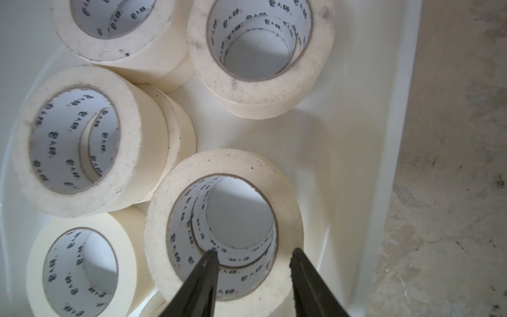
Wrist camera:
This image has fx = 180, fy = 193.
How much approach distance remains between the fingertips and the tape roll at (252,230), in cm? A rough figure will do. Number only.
8

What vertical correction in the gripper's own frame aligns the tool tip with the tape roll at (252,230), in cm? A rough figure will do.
down 6

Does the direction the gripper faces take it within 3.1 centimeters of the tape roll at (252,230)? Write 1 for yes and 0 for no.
0

